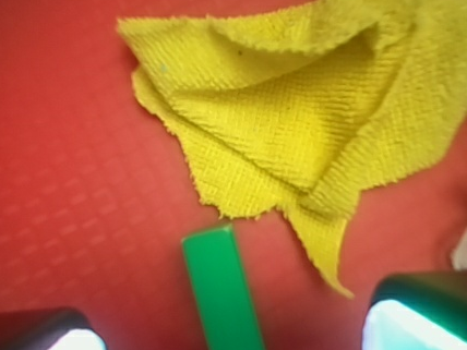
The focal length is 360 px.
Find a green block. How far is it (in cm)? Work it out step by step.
Position in the image: (212, 257)
Opposite edges: (208, 342), (258, 329)
Size in pixels = sqrt((258 - 208)^2 + (342 - 329)^2) = 52 px
Real size ≈ 1.5 cm
Distance = focal length * real size / size in pixels = 360 * 1.5 / 52 = 10.4 cm
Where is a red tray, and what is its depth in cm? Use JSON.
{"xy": [52, 196], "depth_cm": 12.6}
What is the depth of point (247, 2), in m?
0.132
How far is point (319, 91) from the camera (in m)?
0.113
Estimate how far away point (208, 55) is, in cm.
10.3
